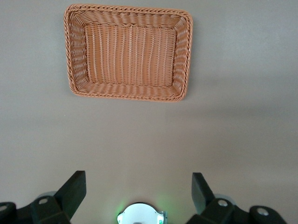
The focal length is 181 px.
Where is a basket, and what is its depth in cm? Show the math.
Pixel: (128, 16)
Edge pixels: (65, 49), (190, 56)
Size in the image = √((190 - 65)² + (56 - 49)²) = 125 px
Actual size ≈ 34.6 cm
Distance = focal length · actual size / size in the image = 181 · 34.6 / 125 = 50.1 cm
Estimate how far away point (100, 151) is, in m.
0.65
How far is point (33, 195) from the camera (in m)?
0.71
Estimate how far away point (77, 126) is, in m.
0.63
